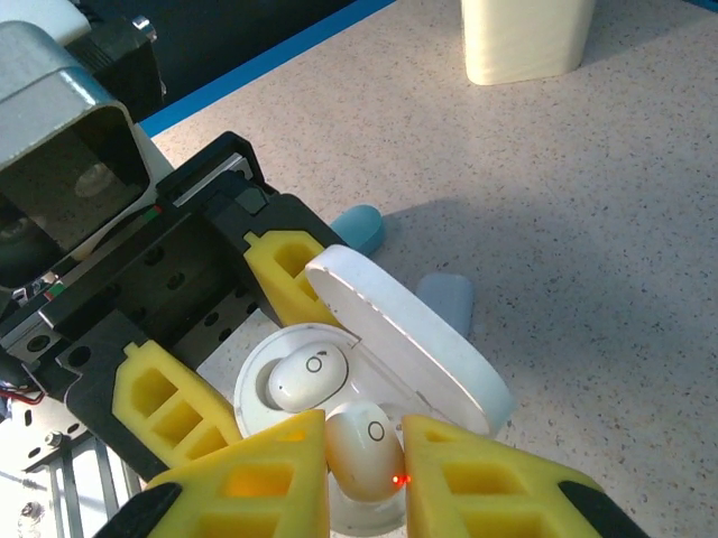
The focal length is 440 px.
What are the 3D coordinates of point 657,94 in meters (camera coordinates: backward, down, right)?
(-0.418, -0.172, 0.286)

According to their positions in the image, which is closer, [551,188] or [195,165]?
[195,165]

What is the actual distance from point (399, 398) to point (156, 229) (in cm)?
8.7

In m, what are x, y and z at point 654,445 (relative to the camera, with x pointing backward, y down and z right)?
(-0.272, 0.108, 0.184)

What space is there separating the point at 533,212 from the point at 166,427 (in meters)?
0.346

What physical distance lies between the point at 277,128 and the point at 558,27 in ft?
1.024

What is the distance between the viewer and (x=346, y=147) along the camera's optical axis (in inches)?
18.77

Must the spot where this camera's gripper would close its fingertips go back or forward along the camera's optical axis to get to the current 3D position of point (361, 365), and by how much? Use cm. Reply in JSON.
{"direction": "forward", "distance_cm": 2.5}

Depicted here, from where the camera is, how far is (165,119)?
1.961 ft

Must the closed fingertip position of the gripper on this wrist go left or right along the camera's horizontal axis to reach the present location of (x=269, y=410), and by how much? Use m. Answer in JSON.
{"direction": "left", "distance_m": 0.025}

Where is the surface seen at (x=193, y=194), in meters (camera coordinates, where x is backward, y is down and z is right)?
(-0.142, -0.026, -0.054)

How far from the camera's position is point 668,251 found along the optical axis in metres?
0.335

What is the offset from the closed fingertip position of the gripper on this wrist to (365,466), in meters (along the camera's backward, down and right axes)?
(0.006, 0.004, 0.000)

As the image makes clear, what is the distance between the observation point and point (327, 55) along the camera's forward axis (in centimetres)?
57.7

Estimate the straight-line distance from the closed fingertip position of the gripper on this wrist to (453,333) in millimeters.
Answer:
29

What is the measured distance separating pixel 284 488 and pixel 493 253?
1.068 ft

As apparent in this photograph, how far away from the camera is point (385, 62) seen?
54.1cm

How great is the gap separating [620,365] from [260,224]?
0.279 metres

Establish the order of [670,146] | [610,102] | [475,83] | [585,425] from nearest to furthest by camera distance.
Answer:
[585,425]
[670,146]
[610,102]
[475,83]

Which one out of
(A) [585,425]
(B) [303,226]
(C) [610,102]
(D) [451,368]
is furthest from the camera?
(C) [610,102]

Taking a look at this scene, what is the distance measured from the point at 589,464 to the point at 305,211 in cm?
25.4

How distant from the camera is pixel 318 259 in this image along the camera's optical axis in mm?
105

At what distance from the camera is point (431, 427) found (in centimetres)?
8.2

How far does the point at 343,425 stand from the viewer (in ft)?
0.296

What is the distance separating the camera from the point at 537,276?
13.72 inches

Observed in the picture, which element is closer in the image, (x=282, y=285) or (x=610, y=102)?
(x=282, y=285)
